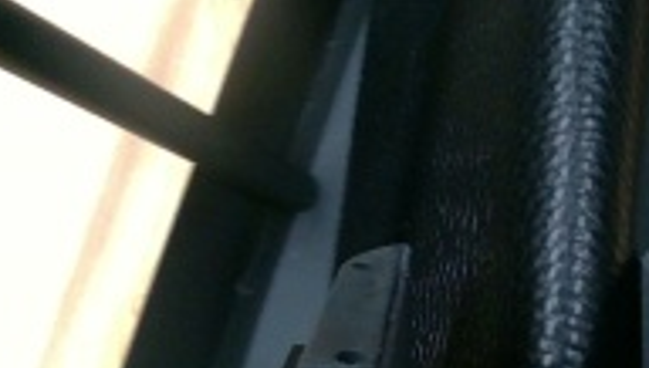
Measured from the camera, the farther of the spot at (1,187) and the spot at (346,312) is the spot at (1,187).
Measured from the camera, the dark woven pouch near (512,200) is 0.100 metres away.
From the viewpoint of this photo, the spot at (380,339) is 0.078 metres away.
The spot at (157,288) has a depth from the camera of 0.187 metres.
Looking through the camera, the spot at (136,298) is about 0.239 metres away.
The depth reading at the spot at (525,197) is 0.098 metres.
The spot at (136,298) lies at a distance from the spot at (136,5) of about 0.111 metres.
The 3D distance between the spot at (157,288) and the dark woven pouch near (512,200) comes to 0.112 metres.
